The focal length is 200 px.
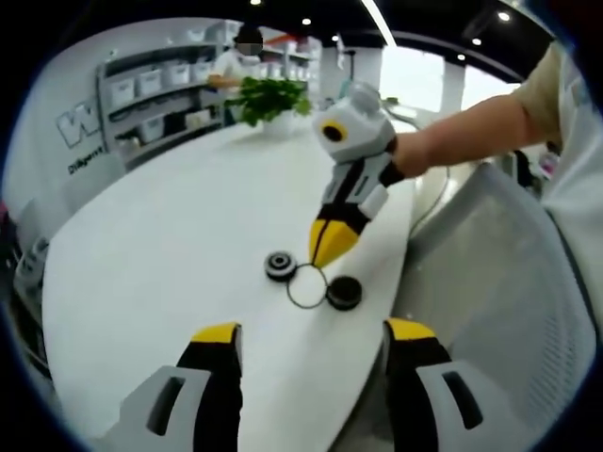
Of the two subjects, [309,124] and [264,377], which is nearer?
[264,377]

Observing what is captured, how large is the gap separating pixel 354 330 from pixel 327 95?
541.9cm

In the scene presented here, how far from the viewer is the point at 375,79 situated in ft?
11.946

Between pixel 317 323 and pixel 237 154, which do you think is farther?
pixel 237 154

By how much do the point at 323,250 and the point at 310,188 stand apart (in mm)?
292

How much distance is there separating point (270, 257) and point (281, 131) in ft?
2.345

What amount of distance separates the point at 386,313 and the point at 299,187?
1.087ft

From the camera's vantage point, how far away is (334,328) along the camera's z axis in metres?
0.209

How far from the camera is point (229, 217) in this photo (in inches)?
14.55

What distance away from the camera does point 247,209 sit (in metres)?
0.389

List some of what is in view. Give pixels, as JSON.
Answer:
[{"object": "ring", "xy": [288, 293]}]

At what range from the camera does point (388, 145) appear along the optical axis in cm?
19.8

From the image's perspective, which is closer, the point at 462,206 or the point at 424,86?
the point at 462,206

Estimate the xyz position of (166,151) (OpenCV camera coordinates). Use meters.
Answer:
(-1.837, -1.043, 1.956)

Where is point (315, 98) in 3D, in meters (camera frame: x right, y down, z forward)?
(0.152, -3.016, 3.807)

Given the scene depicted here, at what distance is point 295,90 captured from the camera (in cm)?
68.2

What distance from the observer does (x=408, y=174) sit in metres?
0.221

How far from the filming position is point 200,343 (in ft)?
0.255
